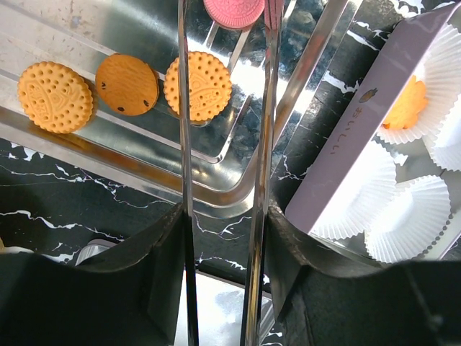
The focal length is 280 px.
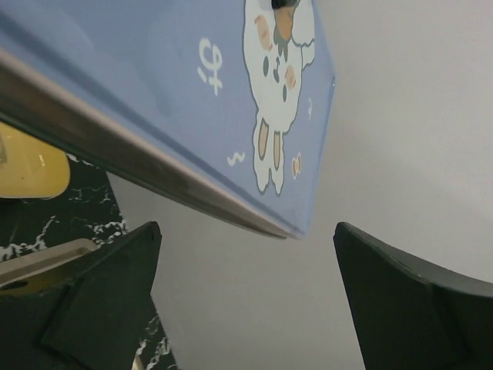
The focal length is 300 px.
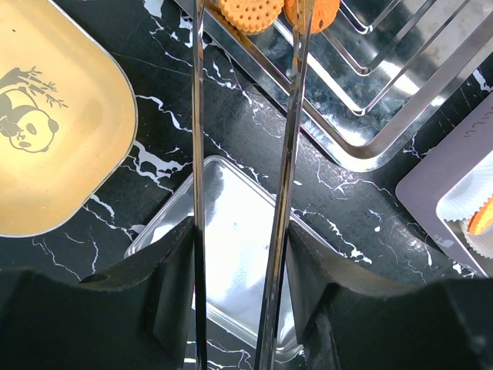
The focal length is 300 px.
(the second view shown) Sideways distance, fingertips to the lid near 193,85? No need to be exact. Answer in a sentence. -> Measured sideways from the fingers, the position of the lid near 193,85 is 10 mm to the left.
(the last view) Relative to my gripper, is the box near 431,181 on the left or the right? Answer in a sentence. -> To grasp the box near 431,181, the jaws have to slide right.
